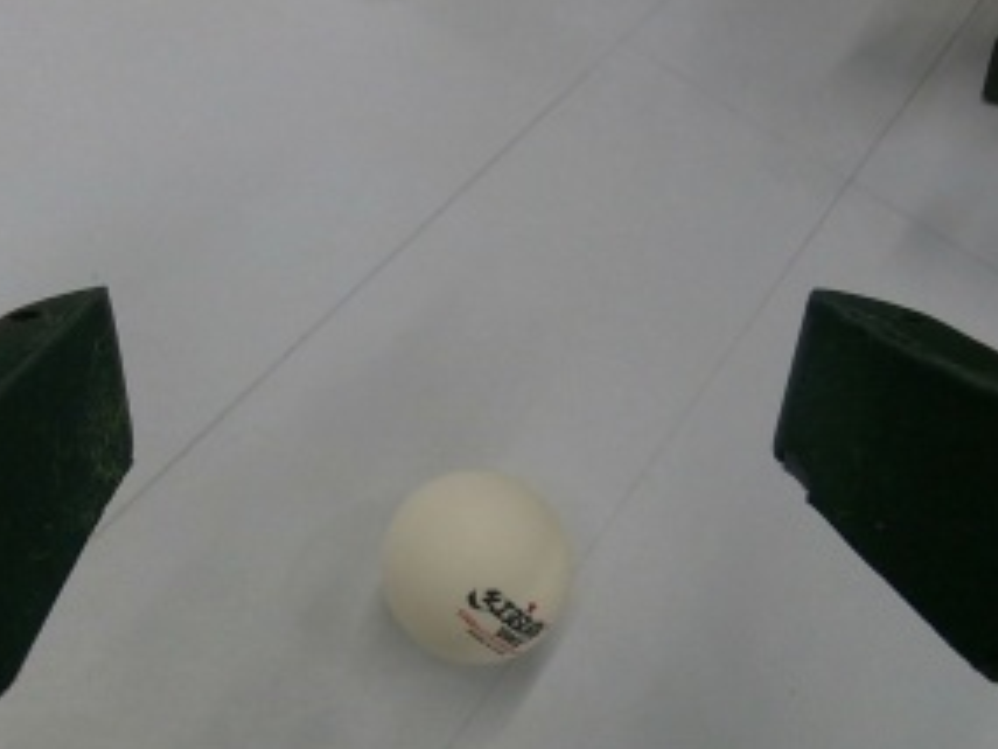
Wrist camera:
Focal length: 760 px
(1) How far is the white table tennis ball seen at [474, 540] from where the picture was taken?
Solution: 14.7 cm.
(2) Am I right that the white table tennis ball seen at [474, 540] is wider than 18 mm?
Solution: Yes.
